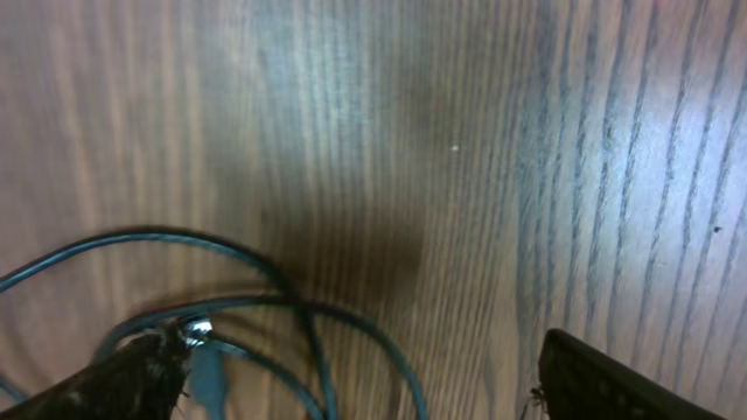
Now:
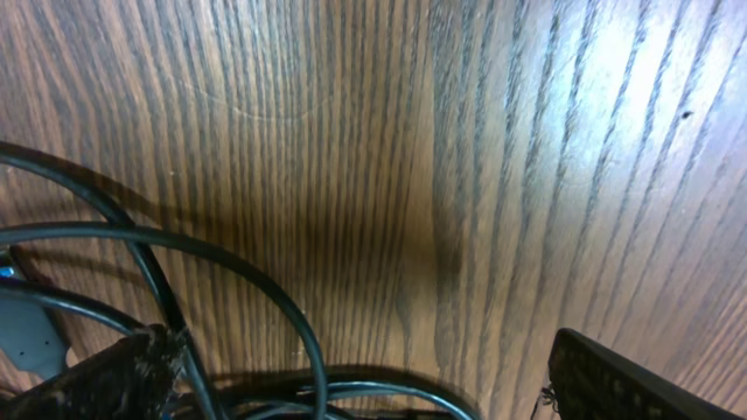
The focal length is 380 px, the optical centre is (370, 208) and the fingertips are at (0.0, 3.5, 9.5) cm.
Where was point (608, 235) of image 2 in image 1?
[664, 322]
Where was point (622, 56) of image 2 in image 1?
[658, 188]
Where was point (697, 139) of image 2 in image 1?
[730, 248]
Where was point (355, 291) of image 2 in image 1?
[451, 358]
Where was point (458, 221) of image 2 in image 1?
[535, 305]
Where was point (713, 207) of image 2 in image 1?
out of view
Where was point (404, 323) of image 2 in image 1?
[489, 391]
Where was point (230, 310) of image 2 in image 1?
[350, 369]
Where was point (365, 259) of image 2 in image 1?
[461, 332]
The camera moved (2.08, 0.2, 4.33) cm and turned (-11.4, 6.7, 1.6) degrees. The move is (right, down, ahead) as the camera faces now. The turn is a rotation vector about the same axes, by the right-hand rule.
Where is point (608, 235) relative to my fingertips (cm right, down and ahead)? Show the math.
Match in image 1: (664, 322)
Lens distortion: small, but there's too little parallax to triangulate reliably
Depth by eye ≈ 11.9 cm
Right of the camera ≈ 7.6 cm
Down from the camera ≈ 0.9 cm
Offset = (right, down, depth) - fingertips = (7.6, 0.9, 11.9) - (0.0, 3.5, 9.5) = (7.6, -2.6, 2.4) cm
Between the fingers? no
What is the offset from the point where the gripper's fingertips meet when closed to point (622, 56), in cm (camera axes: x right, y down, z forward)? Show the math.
Match in image 1: (658, 188)
Lens distortion: small
With the camera's turn undone = (658, 188) rotated by (11.4, -6.7, -1.6) degrees = (599, 108)
Parallax in y = 108 - 56 = 52 px
Pixels from centre = 108 - 208 = -100 px
Depth = (focal length * move down - pixels from centre * move ahead) / parallax = (380 * 0.2 - (-100) * 4.33) / 52 = (76 - (-433)) / 52 = 509 / 52 = 9.8 cm
Right of the camera = (x - centre x) * depth / focal length = (622 - 370) * 9.8 / 380 = 6.5 cm
Down from the camera = (y - centre y) * depth / focal length = (56 - 208) * 9.8 / 380 = -3.9 cm
Offset = (right, down, depth) - fingertips = (6.5, -3.9, 9.8) - (0.0, 3.5, 9.5) = (6.5, -7.4, 0.3) cm
Between the fingers? no
